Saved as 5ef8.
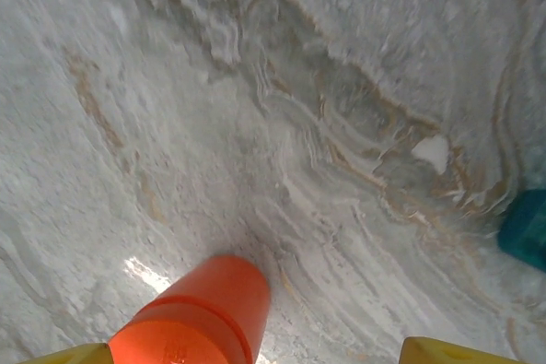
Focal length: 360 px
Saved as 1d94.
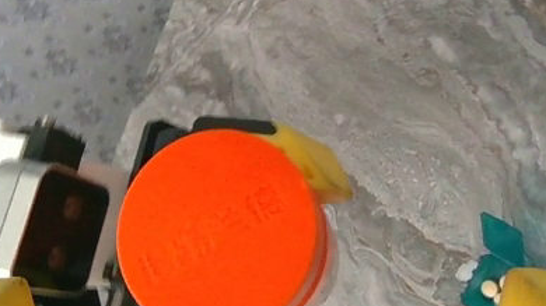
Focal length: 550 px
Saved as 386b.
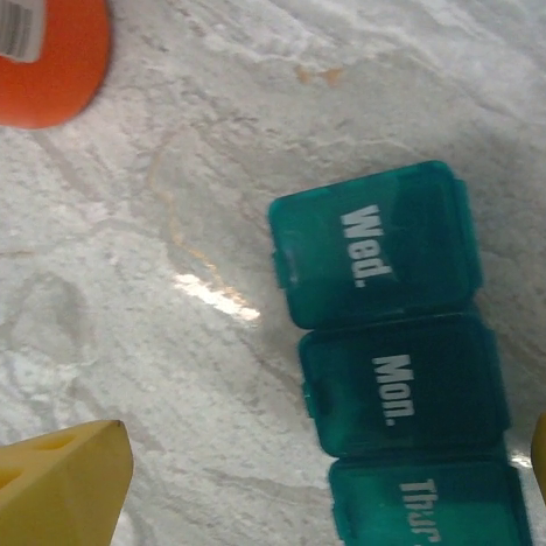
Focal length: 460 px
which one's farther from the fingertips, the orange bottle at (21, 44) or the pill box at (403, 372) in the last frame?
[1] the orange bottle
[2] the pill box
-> 1
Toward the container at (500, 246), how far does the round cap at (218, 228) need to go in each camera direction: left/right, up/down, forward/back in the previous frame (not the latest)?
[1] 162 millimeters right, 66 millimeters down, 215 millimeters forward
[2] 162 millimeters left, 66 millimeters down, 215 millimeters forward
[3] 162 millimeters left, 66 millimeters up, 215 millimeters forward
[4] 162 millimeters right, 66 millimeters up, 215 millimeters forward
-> 1
